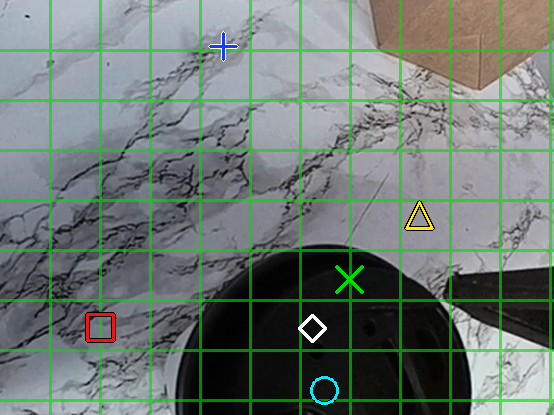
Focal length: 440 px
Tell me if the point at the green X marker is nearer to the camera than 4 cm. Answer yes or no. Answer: no
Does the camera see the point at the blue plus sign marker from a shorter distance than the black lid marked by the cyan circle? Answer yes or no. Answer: no
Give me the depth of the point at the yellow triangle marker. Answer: 29.3 cm
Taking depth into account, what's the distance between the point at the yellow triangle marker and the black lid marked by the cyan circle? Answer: 21.8 cm
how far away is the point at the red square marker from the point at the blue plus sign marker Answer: 18.3 cm
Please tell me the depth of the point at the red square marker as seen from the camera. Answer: 19.0 cm
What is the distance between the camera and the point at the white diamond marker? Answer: 10.2 cm
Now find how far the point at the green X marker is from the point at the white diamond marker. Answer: 1.7 cm
